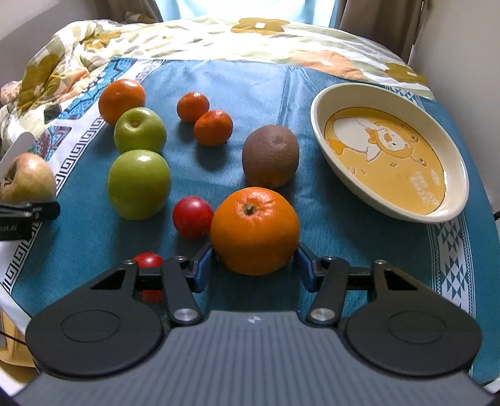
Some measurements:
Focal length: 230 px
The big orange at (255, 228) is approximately 5.1 cm in width.
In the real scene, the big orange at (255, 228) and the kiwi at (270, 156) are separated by 7.9 cm, point to point.
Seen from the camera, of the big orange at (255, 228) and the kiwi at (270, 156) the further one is the kiwi.
